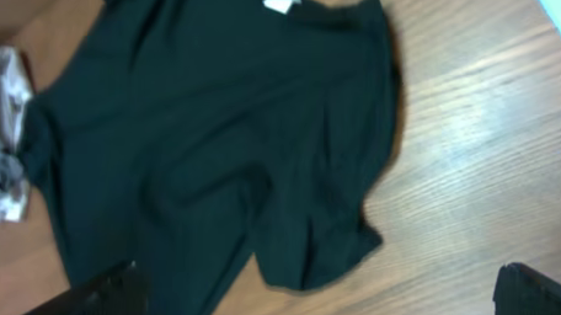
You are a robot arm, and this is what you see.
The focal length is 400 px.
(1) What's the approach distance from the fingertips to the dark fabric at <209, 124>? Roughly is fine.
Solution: ~0.37 m.
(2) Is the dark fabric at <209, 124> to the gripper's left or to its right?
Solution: Left.
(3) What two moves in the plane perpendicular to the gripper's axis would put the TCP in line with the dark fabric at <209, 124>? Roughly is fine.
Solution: 0.14 m to the left, then 0.12 m down.
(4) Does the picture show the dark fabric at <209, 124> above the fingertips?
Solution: Yes.
